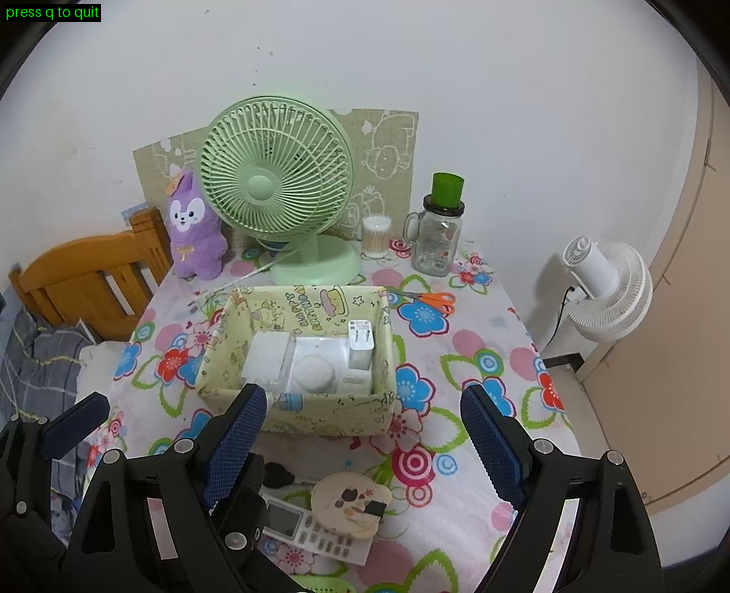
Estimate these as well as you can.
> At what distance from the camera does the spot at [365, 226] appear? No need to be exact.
20 in
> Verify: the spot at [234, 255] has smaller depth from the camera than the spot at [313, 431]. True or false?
false
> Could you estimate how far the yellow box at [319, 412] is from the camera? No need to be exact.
10 in
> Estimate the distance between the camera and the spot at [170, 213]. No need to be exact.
17 in
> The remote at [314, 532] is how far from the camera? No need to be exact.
8 in
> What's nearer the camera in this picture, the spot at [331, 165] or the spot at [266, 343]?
the spot at [331, 165]
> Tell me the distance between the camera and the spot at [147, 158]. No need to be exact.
16 in
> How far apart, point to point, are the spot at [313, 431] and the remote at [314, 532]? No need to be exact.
5 in
